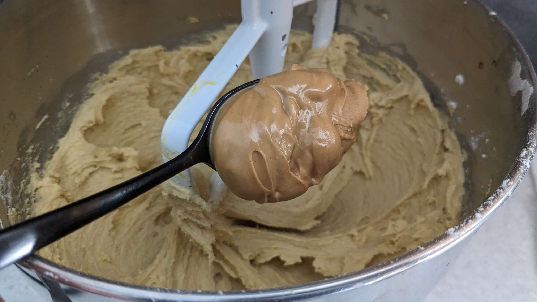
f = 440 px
> Quick one: is the peanut butter under 2.8 cm wide? (Y/N)
N
> hey which is further back, the cookie dough at (237, 230) or the peanut butter
cookie dough
> Which is larger in absolute terms, the cookie dough at (237, 230) or the peanut butter?
cookie dough
